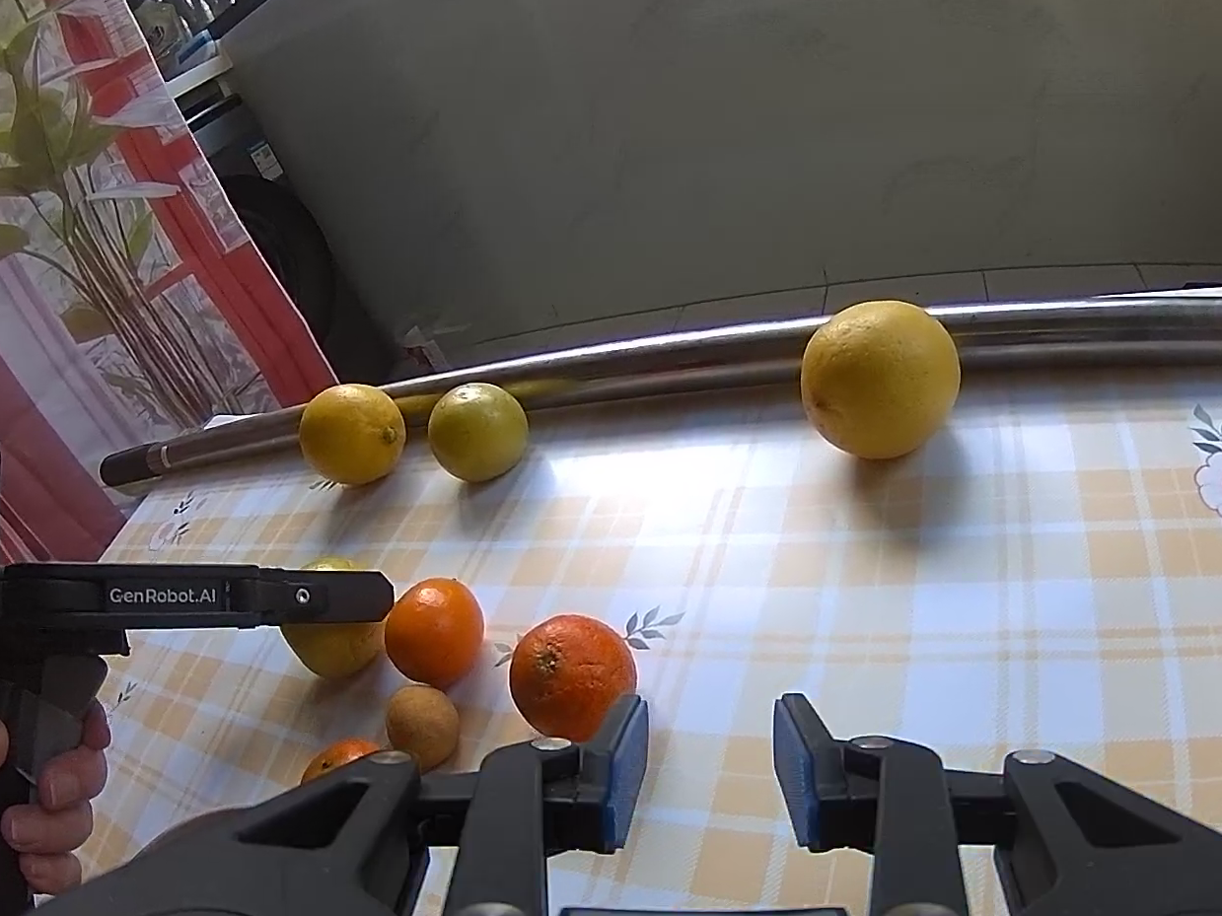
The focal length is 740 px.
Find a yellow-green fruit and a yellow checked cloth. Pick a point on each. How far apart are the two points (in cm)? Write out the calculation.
Yellow-green fruit: pixel (882, 366), depth ≈ 23.2 cm
Yellow checked cloth: pixel (1215, 588), depth ≈ 18.3 cm
Gap in the image plane ≈ 12.0 cm
Depth gap = 23.2 − 18.3 = 4.9 cm
Total distance = √(gap in the image plane² + depth gap²) = √(12.0² + 4.9²) = 13.0 cm
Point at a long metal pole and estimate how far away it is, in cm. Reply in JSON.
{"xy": [1161, 330], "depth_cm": 24.7}
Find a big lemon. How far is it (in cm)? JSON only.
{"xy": [350, 428], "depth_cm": 34.2}
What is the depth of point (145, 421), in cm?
74.4
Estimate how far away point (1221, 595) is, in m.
0.18
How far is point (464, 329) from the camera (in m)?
1.58
